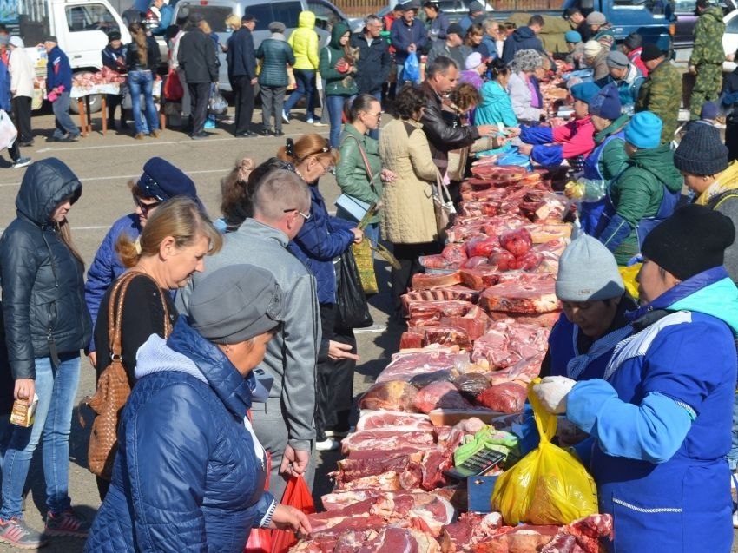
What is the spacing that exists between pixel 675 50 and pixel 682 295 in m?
22.0

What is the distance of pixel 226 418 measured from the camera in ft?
9.08

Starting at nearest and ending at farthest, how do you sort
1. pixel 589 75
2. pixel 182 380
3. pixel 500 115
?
pixel 182 380 < pixel 500 115 < pixel 589 75

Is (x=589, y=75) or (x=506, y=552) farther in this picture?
(x=589, y=75)

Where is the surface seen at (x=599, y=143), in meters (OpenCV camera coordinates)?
(1.94, -1.12, 8.19)

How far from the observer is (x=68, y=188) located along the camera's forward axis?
4887 millimetres

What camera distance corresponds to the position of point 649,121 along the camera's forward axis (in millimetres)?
6527

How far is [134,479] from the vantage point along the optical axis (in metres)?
2.62

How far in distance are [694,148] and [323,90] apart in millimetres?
14378

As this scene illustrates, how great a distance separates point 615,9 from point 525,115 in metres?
12.5

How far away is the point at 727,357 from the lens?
2951mm

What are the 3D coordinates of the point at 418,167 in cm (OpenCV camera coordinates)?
(42, -94, 837)

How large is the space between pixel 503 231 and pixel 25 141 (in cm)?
1194

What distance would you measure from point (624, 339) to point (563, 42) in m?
22.3

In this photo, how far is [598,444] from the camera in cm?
303

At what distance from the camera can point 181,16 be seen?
64.3 feet

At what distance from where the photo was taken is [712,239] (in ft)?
10.0

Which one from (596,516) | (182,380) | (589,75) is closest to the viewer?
(182,380)

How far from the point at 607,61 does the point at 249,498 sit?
9.77 meters

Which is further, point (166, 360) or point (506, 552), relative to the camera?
point (506, 552)

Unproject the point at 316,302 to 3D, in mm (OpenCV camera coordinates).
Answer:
(-228, 113, 4227)

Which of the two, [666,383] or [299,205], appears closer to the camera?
[666,383]

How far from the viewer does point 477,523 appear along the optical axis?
3.58m
